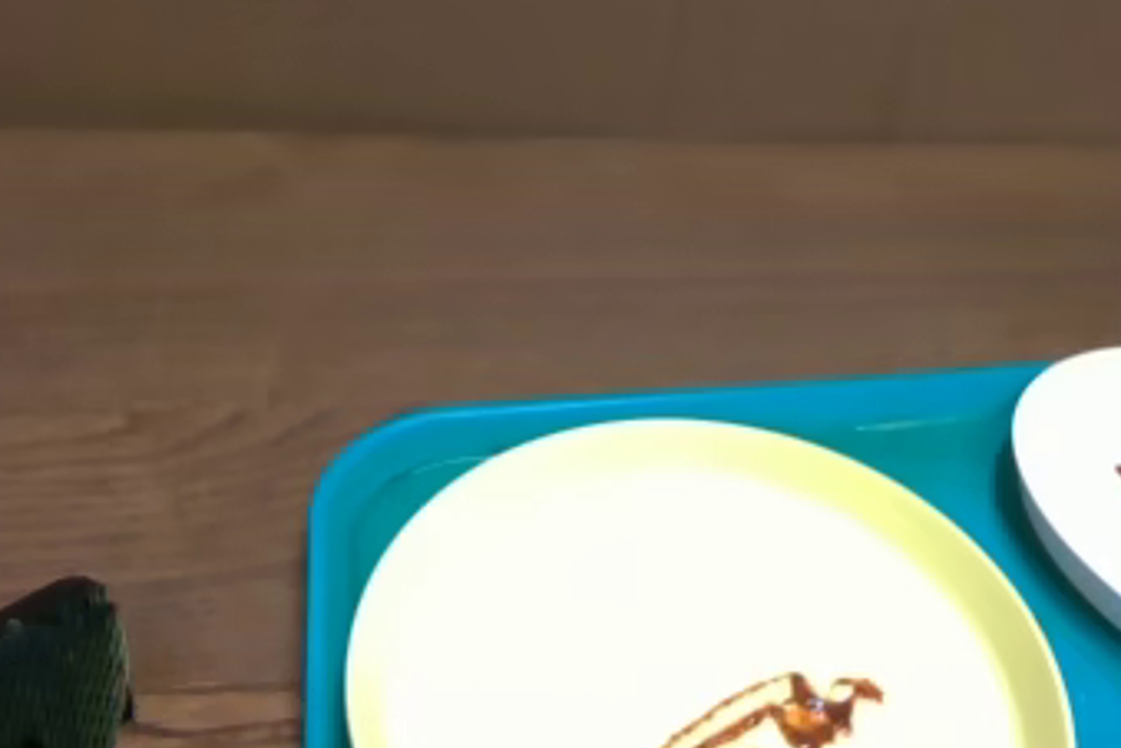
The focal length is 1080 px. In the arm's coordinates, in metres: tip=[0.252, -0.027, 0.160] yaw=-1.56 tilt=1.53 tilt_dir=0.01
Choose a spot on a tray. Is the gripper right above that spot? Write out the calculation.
Tray: at (920, 425)
Where the gripper would land: below the image
Gap right in the image ≈ 0.124 m
Gap up in the image ≈ 0.259 m
Image right, in the arm's axes = (cos(yaw), sin(yaw)) = (cos(-1.56), sin(-1.56)) = (0.011, -1.000)
Image up, in the arm's axes = (-sin(yaw), cos(yaw)) = (1.000, 0.011)
Move = gap right × image right + gap up × image up = 0.124 × (0.011, -1.000) + 0.259 × (1.000, 0.011) = (0.260, -0.121) m
Target = tip + move = (0.252, -0.027) + (0.260, -0.121) = (0.512, -0.148) m
Length of the move = √(0.260² + (-0.121)²) = 0.287 m
Lined up (within 0.02 m)? 0.287 ≥ 0.02, so no
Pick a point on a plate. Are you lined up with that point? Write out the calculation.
Plate: at (663, 564)
Where the gripper would land: below the image
Gap right in the image ≈ 0.024 m
Gap up in the image ≈ 0.174 m
Image right, in the arm's axes = (cos(yaw), sin(yaw)) = (cos(-1.56), sin(-1.56)) = (0.011, -1.000)
Image up, in the arm's axes = (-sin(yaw), cos(yaw)) = (1.000, 0.011)
Move = gap right × image right + gap up × image up = 0.024 × (0.011, -1.000) + 0.174 × (1.000, 0.011) = (0.174, -0.022) m
Target = tip + move = (0.252, -0.027) + (0.174, -0.022) = (0.426, -0.049) m
Length of the move = √(0.174² + (-0.022)²) = 0.175 m
Lined up (within 0.02 m)? 0.175 ≥ 0.02, so no
